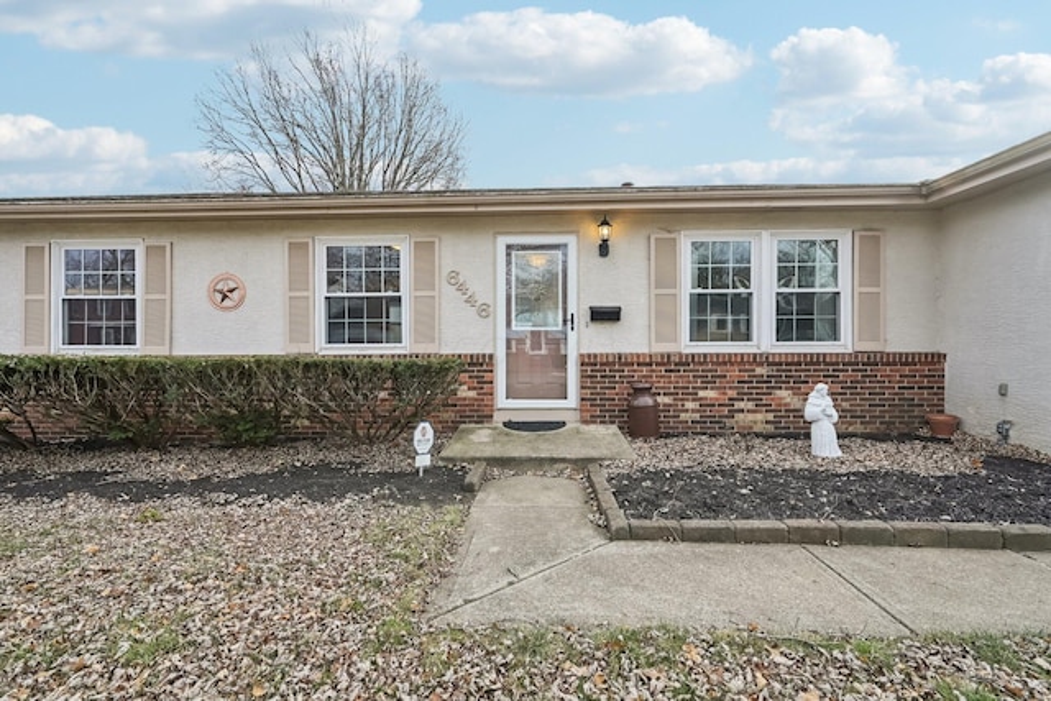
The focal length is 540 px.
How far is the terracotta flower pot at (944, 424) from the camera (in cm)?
591.0
